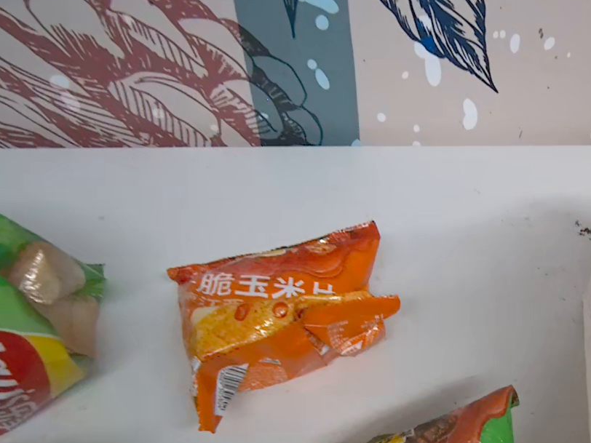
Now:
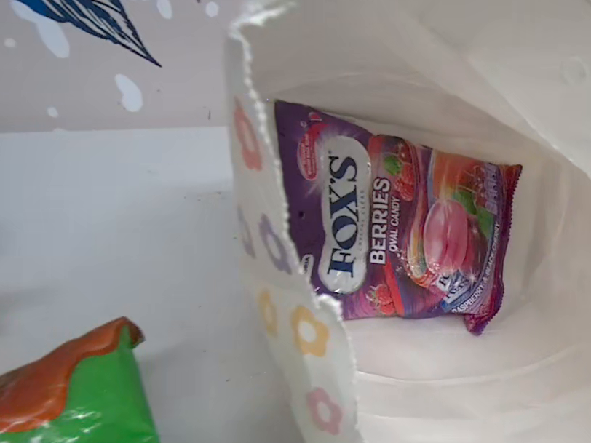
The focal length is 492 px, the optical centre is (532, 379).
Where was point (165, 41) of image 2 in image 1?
[506, 71]
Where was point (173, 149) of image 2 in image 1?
[494, 168]
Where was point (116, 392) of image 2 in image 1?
out of view
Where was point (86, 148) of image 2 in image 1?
[436, 164]
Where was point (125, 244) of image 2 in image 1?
[462, 264]
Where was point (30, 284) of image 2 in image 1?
[404, 295]
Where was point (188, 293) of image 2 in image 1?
[505, 321]
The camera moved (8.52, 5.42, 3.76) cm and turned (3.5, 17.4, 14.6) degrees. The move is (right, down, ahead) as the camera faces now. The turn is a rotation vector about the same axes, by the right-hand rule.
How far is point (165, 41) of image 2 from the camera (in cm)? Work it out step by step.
Same point in image 1: (506, 71)
Lens distortion: small, but non-square pixels can throw off triangulation
Depth by eye ~ 43.8 cm
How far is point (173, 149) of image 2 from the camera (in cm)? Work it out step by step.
Same point in image 1: (494, 168)
Lens distortion: small, but non-square pixels can throw off triangulation
Depth by eye ~ 43.5 cm
